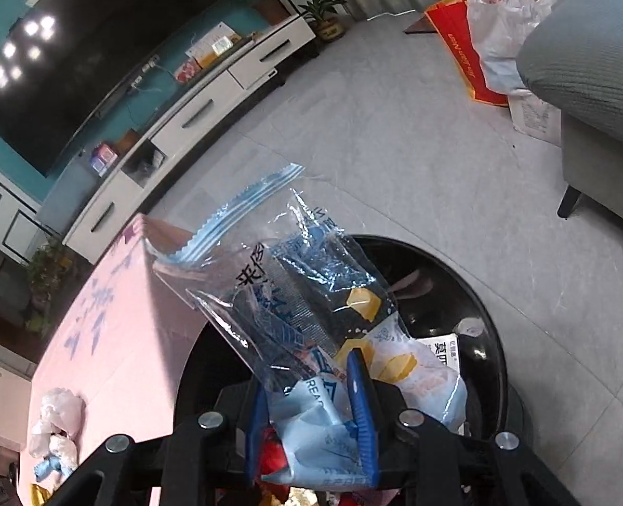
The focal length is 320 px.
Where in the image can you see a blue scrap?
(50, 466)

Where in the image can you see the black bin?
(480,356)

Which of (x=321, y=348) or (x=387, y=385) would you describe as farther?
(x=321, y=348)

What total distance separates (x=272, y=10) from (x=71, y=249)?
205.5cm

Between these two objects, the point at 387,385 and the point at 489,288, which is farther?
the point at 489,288

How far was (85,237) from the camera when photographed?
166.1 cm

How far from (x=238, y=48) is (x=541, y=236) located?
189.6 cm

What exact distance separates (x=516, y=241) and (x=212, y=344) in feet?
1.975

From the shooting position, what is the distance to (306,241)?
0.138 m

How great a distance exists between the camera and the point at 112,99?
5.221 feet

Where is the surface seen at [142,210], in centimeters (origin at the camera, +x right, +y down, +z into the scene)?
(-106.9, -28.9, 181.9)

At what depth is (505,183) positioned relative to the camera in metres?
0.647

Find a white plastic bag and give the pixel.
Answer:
[500,19]

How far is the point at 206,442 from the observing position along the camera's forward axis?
0.218 ft

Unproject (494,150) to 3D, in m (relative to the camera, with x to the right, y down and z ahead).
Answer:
(0.479, -0.280, 0.716)

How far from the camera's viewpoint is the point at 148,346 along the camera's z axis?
29.6 cm

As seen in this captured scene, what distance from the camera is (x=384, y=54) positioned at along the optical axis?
1.411m

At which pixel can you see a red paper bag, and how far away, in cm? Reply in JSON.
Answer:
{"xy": [463, 50], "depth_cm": 71.4}

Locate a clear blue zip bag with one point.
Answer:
(297, 284)

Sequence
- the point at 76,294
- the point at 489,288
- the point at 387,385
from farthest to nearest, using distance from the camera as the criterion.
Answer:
1. the point at 76,294
2. the point at 489,288
3. the point at 387,385

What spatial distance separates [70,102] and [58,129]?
19.1cm

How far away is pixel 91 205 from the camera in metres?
1.604
